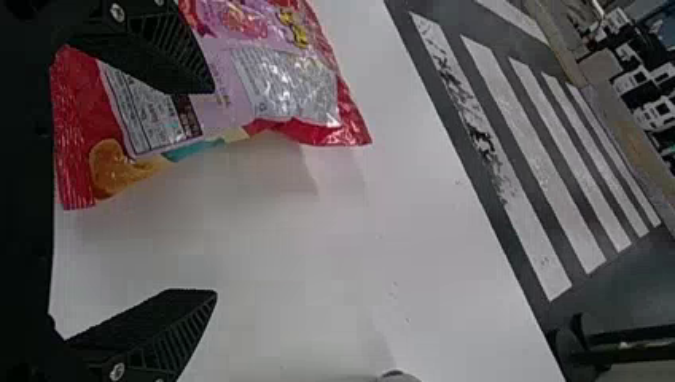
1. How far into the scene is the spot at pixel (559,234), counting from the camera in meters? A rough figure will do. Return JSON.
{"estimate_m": 2.50}
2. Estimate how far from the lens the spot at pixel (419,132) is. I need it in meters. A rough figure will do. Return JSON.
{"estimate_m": 0.48}
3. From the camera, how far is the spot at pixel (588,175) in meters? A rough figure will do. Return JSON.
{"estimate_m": 3.59}
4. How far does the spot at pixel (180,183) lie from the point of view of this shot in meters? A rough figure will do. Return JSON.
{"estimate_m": 0.25}
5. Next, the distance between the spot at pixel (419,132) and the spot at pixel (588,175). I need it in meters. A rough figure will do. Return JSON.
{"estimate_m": 3.97}
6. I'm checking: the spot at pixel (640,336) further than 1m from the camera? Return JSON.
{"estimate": true}
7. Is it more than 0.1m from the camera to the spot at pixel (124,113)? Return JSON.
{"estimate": true}
